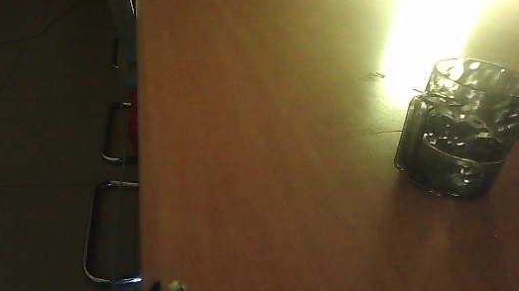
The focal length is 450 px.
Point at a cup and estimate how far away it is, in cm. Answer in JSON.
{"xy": [459, 131], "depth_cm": 35.0}
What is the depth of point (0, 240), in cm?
141.6
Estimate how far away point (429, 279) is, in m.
0.294
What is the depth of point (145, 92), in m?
0.509
